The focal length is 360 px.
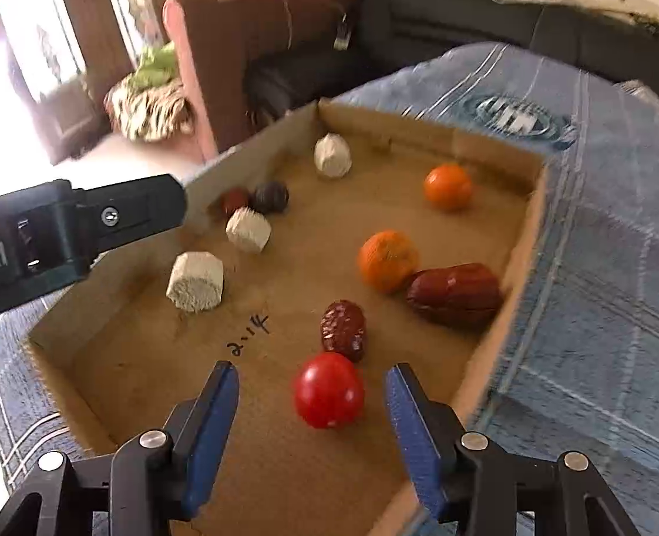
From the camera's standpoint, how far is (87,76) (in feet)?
7.214

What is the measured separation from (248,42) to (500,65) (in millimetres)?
1162

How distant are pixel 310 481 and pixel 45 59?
3.344m

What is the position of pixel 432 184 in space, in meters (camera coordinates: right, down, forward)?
(0.070, -0.056, 0.233)

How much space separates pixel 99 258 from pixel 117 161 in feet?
7.650

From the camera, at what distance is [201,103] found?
1.329m

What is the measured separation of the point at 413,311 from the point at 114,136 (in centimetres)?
297.3

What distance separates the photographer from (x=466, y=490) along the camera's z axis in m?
0.061

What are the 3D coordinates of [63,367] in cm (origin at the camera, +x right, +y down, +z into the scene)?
(-16.3, 6.1, 17.2)

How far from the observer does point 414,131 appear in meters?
0.269

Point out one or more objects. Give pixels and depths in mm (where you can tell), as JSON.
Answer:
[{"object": "glazed doors", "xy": [40, 46], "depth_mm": 1751}, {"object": "tomato", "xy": [328, 390], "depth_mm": 132}, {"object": "blue cloth", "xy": [638, 312]}, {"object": "cardboard tray", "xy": [521, 247]}]

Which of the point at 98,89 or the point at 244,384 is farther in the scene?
the point at 98,89

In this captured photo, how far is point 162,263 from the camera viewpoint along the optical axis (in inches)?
8.75

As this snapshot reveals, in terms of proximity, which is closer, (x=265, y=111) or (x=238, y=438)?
(x=238, y=438)

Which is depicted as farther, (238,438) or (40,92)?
(40,92)

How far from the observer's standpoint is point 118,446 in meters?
0.142

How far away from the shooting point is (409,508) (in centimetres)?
9.6

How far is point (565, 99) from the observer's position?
38.6 centimetres
